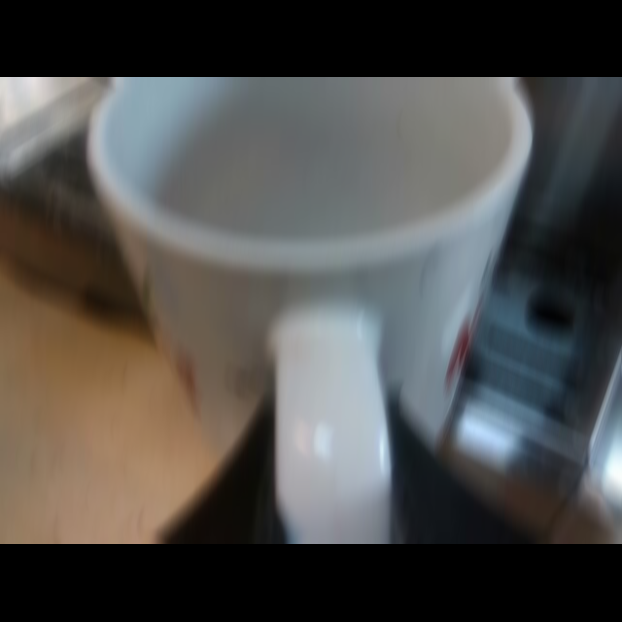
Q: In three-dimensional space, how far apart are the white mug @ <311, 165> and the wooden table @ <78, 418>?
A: 17.2 centimetres
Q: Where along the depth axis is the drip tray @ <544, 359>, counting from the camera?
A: 22.4 centimetres
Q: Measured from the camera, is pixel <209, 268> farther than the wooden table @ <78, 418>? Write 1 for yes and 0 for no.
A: 0
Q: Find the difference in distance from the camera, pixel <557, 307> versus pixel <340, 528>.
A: 16.5 centimetres
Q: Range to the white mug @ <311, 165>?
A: 16.1 centimetres
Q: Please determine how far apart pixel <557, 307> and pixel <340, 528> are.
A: 19.2 centimetres
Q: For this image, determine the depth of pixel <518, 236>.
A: 26.7 centimetres
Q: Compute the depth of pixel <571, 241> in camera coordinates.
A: 26.3 centimetres
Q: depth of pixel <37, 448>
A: 25.7 centimetres
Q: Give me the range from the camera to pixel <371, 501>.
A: 7.7 centimetres
